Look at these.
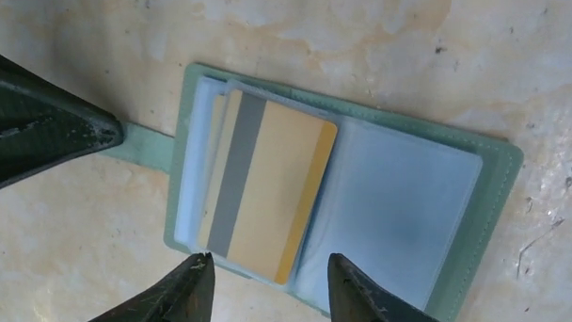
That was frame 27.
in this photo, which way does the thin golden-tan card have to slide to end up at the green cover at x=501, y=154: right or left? Right.
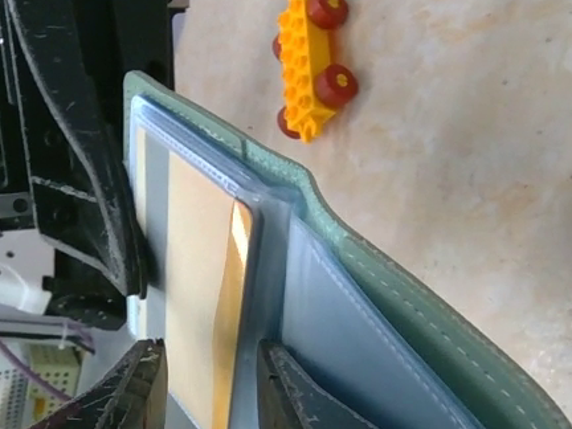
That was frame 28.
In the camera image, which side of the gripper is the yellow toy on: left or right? Right.
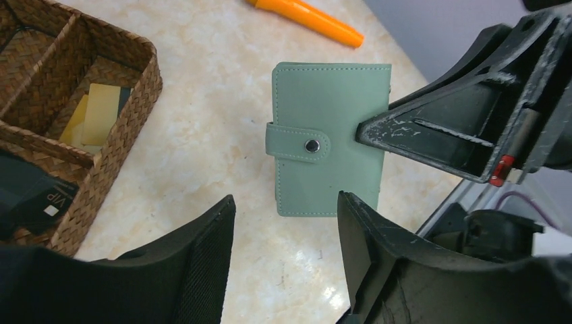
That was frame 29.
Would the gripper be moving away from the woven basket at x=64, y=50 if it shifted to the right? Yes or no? Yes.
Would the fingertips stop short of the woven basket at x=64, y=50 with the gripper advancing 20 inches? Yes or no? No.
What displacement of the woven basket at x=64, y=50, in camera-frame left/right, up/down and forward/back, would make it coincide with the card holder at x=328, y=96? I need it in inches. Right by 11.2 inches, down by 3.3 inches, back by 5.6 inches.
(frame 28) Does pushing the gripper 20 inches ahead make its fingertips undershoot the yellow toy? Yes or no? No.
